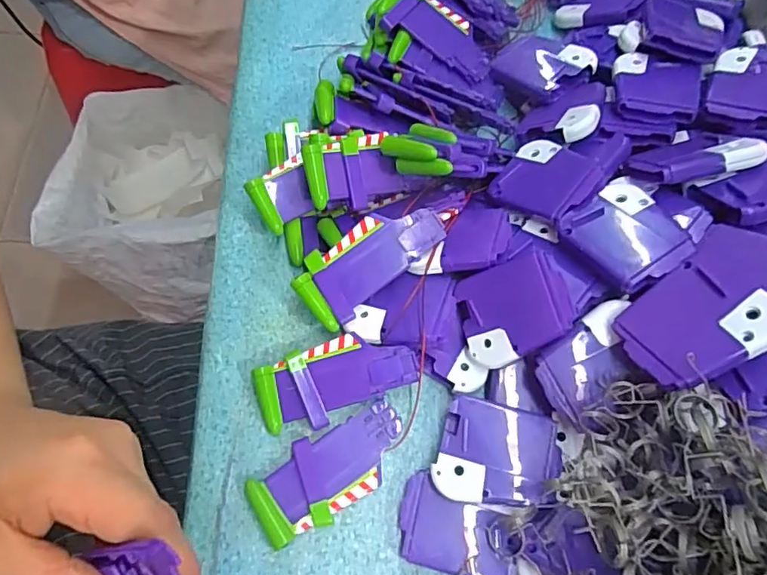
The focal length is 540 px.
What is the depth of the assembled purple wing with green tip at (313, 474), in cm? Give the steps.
Edge pixels: (248, 503), (401, 426)
True span: about 9.3 cm
Span in pixels = sqrt((401 - 248)^2 + (503 - 426)^2) = 171 px
Depth = focal length * true span / span in pixels = 540 * 9.3 / 171 = 29.4 cm
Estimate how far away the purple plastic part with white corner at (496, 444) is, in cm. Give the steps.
Edge pixels: (431, 463), (561, 463)
True span: about 6.9 cm
Span in pixels = 561 - 431 = 130 px
Depth = focal length * true span / span in pixels = 540 * 6.9 / 130 = 28.7 cm
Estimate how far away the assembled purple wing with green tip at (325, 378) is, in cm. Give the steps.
Edge pixels: (259, 409), (413, 352)
True span: about 9.4 cm
Span in pixels = sqrt((413 - 259)^2 + (409 - 352)^2) = 164 px
Depth = focal length * true span / span in pixels = 540 * 9.4 / 164 = 31.0 cm
